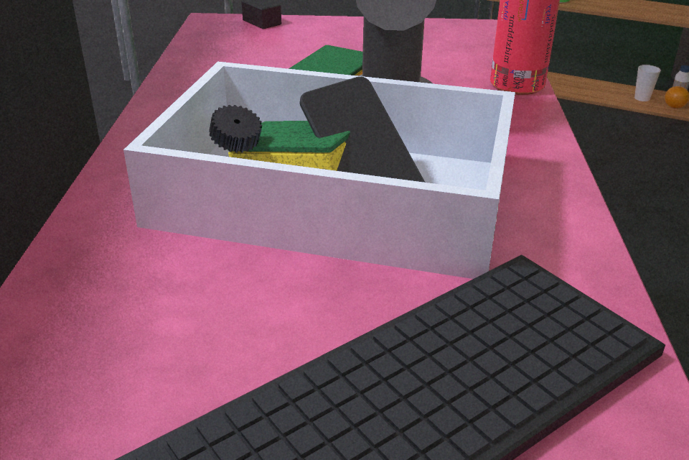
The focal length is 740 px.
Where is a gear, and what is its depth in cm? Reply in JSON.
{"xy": [235, 129], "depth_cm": 64.5}
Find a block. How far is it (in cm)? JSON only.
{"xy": [261, 13], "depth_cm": 105.7}
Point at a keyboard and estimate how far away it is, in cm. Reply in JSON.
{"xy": [434, 381], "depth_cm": 47.4}
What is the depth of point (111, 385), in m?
0.488
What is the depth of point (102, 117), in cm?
238.3
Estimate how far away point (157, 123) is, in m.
0.641
